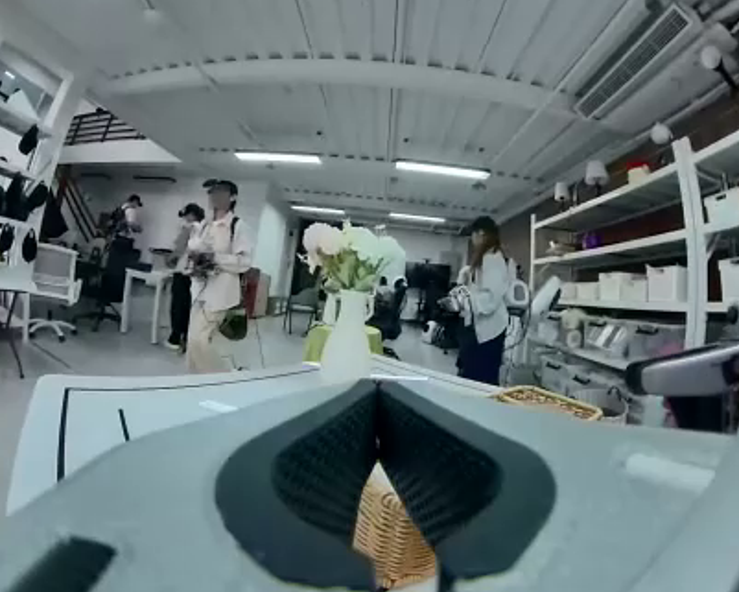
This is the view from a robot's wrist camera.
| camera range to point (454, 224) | 5.08 metres |
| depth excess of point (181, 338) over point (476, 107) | 0.41 metres |
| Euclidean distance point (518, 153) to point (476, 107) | 1.23 metres |
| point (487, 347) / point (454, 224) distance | 3.79 metres |
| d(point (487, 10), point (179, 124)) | 4.20 metres |
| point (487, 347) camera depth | 1.81 metres |
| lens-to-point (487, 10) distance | 1.23 metres |
